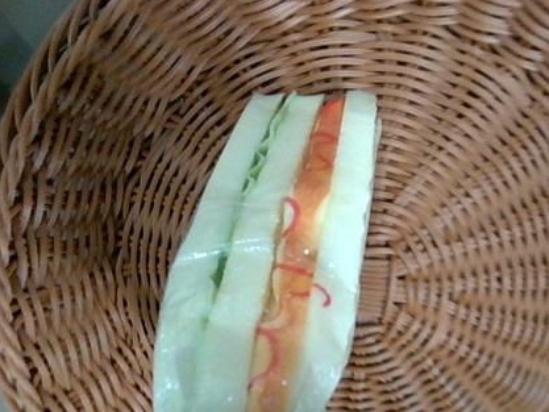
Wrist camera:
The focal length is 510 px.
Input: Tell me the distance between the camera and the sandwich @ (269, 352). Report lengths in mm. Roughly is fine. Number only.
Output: 130
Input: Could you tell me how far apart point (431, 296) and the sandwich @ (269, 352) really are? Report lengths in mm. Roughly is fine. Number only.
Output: 110
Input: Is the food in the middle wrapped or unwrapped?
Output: Wrapped in clear plastic
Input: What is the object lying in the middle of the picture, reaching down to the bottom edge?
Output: It is a sandwich with green and orange layers between white bread.
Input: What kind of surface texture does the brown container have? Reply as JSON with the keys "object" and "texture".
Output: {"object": "brown container", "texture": "woven"}
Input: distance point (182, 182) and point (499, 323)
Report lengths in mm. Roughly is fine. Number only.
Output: 152
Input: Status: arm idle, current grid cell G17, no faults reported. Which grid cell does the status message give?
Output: The status message gives grid cell G17.
